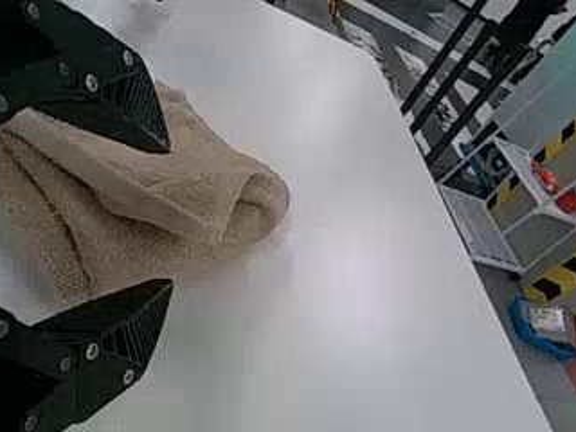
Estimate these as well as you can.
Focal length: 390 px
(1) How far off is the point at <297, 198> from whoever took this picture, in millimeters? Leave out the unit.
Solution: 409
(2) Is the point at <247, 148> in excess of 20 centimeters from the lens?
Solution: Yep
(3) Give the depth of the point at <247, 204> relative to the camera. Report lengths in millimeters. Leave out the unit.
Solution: 321
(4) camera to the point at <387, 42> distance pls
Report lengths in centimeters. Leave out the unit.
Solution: 447.1
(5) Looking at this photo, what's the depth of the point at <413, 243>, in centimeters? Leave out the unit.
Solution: 44.1
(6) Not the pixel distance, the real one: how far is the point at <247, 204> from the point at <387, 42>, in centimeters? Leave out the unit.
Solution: 476.8
